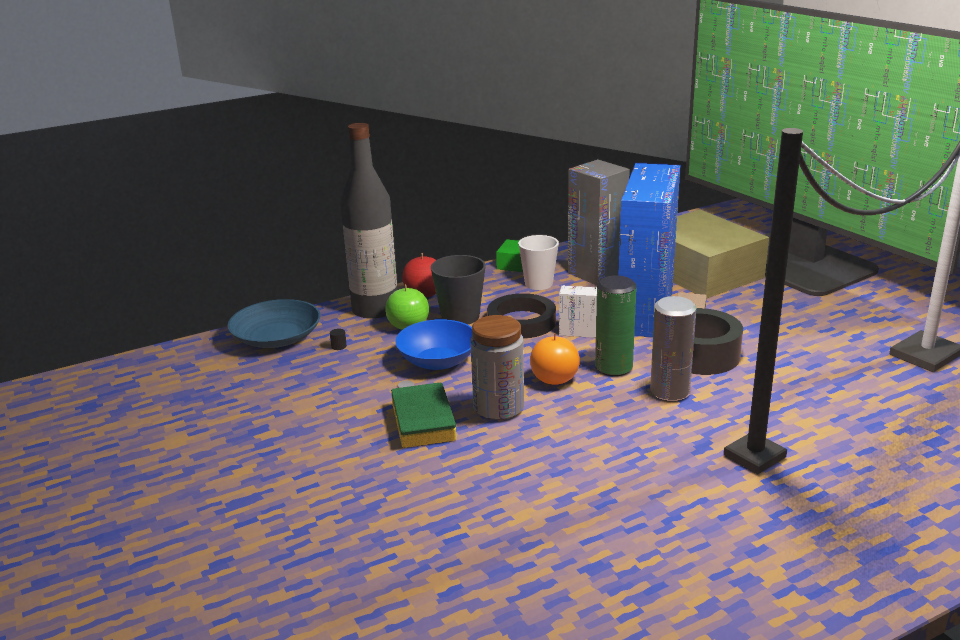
[request] Give the 3D distance separating the monitor at (846, 115) and the cup at (459, 290).
(A) 0.7 metres (B) 0.3 metres
[reply] (A) 0.7 metres
[request] Where along the depth axis is the spot at pixel (916, 345), counting from the camera?
(A) 0.5 metres (B) 0.8 metres (C) 2.3 metres (D) 1.4 metres
[reply] (D) 1.4 metres
[request] Checking: how far is the spot at pixel (412, 321) from the bowl at (274, 323)? Roughly is fine.
[reply] 0.2 metres
[request] I'm trying to tell which is farther from the camera, the spot at pixel (692, 201) or the cup at (459, 290).
(A) the spot at pixel (692, 201) (B) the cup at (459, 290)
[reply] (A) the spot at pixel (692, 201)
[request] How far from the spot at pixel (916, 345) is the spot at pixel (886, 245)?
(A) 0.4 metres (B) 0.2 metres
[reply] (B) 0.2 metres
[request] Please tell me the depth of the monitor at (846, 115) as seen from the camera.
(A) 2.3 metres (B) 1.5 metres (C) 3.6 metres
[reply] (B) 1.5 metres
